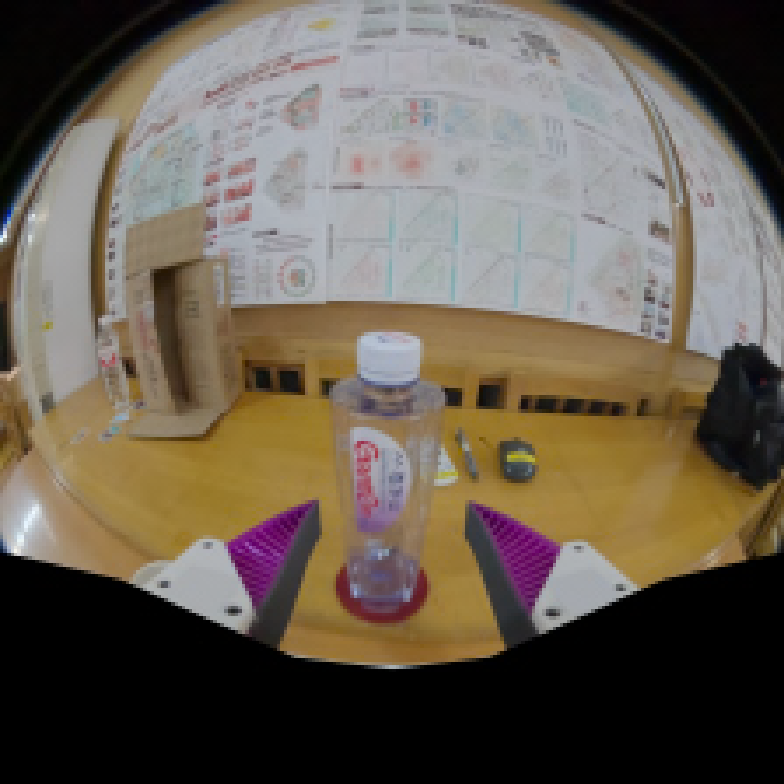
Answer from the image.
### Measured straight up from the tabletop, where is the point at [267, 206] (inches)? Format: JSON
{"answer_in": 16}

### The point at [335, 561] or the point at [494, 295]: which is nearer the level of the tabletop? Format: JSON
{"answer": "point at [335, 561]"}

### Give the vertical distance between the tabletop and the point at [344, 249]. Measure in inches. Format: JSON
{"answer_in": 12}

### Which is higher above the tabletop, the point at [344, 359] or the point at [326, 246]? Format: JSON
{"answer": "point at [326, 246]"}

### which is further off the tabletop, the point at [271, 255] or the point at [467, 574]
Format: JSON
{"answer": "point at [271, 255]"}

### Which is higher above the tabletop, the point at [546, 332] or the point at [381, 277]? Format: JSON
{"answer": "point at [381, 277]"}

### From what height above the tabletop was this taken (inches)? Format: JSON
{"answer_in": 11}

